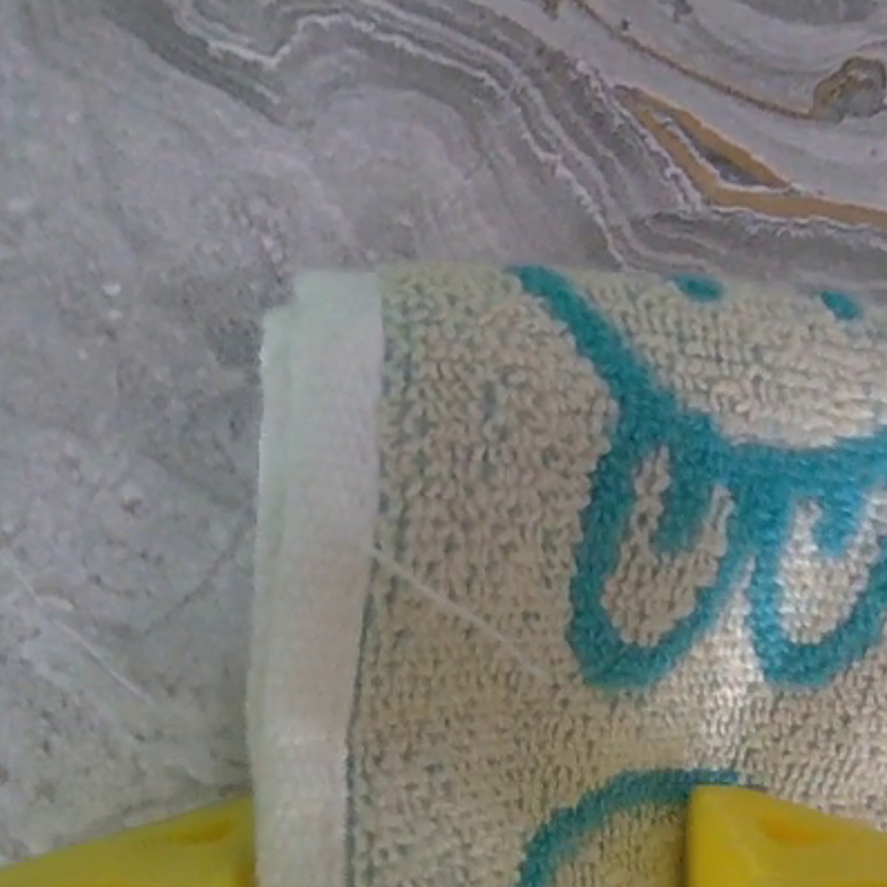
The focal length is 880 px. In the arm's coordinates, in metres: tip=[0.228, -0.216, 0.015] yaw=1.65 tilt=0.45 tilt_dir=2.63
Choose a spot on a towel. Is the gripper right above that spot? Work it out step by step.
Towel: pixel (615, 544)
Spot straight below the gripper: (492, 836)
Gap right in the image: about 0.008 m
Gap up in the image: about 0.033 m
Image right, in the arm's axes = (cos(yaw), sin(yaw)) = (cos(1.65), sin(1.65)) = (-0.079, 0.997)
Image up, in the arm's axes = (-sin(yaw), cos(yaw)) = (-0.997, -0.079)
Move = gap right * image right + gap up * image up = 0.008 * (-0.079, 0.997) + 0.033 * (-0.997, -0.079) = (-0.034, 0.005) m
Goal = tip + move = (0.228, -0.216) + (-0.034, 0.005) = (0.194, -0.211) m
Distance to move = sqrt((-0.034)^2 + 0.005^2) = 0.034 m
Lined up (within 0.02 m)? 0.034 >= 0.02, so no
